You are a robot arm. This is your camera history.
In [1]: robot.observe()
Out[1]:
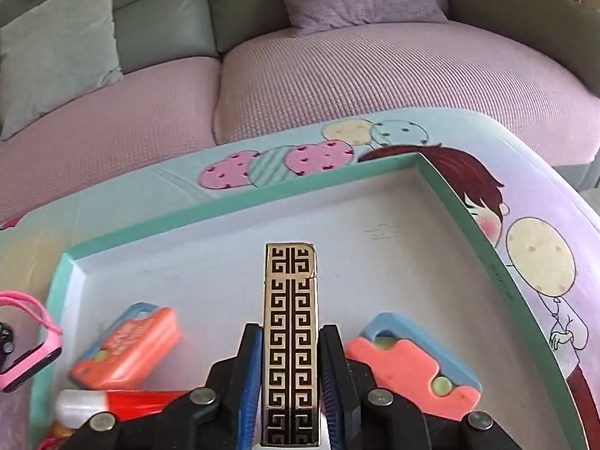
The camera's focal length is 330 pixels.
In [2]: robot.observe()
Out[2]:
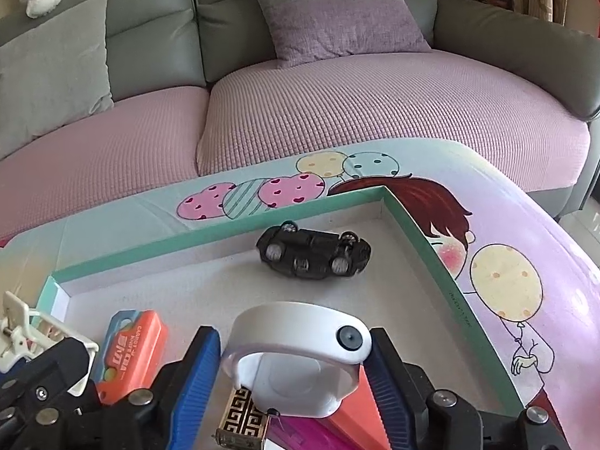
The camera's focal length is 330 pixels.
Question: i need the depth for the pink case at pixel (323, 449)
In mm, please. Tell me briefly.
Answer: Estimated at 141 mm.

